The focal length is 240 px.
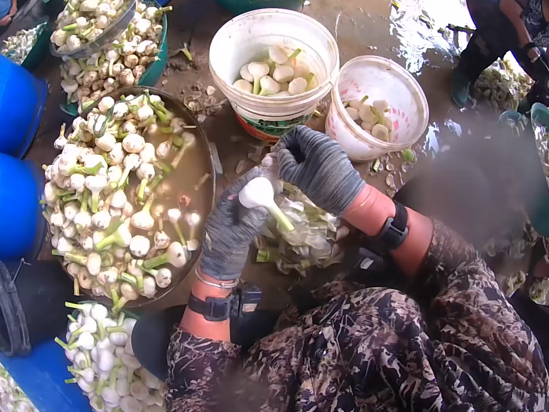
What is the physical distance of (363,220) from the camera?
0.276m

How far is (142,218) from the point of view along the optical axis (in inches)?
20.95

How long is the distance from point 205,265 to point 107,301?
50.5 cm

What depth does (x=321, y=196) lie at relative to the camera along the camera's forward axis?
0.930 feet

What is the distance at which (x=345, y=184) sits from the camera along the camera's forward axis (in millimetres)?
274

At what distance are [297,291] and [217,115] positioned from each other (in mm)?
599

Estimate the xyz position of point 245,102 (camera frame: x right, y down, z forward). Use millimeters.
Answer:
(-58, -212, 465)

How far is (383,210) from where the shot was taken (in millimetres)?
275

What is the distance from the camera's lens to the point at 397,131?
67.1cm

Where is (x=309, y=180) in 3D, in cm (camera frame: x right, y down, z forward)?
(4.1, -3.0, 28.3)

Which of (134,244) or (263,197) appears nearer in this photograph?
(263,197)

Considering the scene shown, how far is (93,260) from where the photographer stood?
47.6 cm

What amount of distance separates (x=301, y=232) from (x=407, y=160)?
456 millimetres

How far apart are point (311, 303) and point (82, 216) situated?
547 millimetres

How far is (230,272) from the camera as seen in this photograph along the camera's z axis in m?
0.304

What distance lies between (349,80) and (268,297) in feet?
2.317

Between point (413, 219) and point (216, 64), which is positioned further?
point (216, 64)

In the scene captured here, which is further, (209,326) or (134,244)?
(134,244)

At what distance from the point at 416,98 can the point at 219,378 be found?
0.768 metres

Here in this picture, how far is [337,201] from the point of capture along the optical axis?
27.8 cm

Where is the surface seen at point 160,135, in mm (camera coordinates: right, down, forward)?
(-300, -188, 575)
